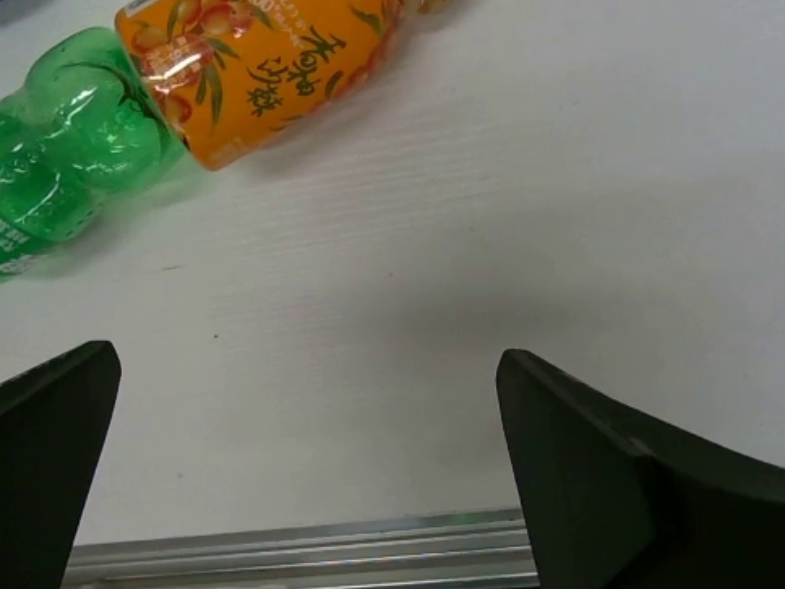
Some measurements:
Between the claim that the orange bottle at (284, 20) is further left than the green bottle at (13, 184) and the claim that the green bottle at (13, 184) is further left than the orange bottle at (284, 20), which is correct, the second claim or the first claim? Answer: The second claim.
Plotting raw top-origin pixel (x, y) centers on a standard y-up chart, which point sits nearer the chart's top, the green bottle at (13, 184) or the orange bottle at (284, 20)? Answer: The green bottle.
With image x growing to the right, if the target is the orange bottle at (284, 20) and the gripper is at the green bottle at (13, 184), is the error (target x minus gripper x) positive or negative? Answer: Positive.
